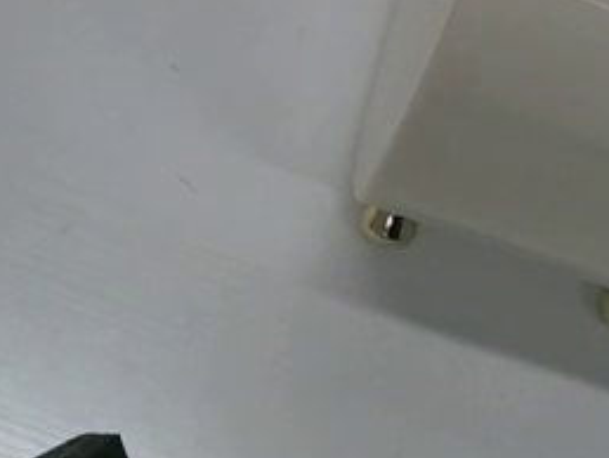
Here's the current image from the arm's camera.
Input: What's the camera's distance to the spot at pixel (3, 12)? Answer in a sentence.
Output: I'd estimate 44.5 centimetres.
Input: What's the camera's distance to the spot at pixel (154, 371)? Answer in a sentence.
Output: I'd estimate 39.5 centimetres.
Input: What's the camera's distance to the spot at pixel (83, 112)? Answer in a sentence.
Output: I'd estimate 43.4 centimetres.
Input: What's the camera's distance to the spot at pixel (140, 133)? Answer in a sentence.
Output: I'd estimate 43.6 centimetres.
Input: What's the camera's distance to the spot at pixel (102, 282)? Answer in a sentence.
Output: I'd estimate 40.6 centimetres.
Input: What's the camera's distance to the spot at pixel (64, 149)? Answer in a sentence.
Output: I'd estimate 42.6 centimetres.
Input: How far back from the lens is the spot at pixel (71, 142)? Tell me briefly.
Output: 42.8 centimetres, roughly.
Input: What is the direct line distance between the spot at pixel (83, 112) and the spot at pixel (154, 371)? Tell me briefly.
Output: Close to 12.2 centimetres.
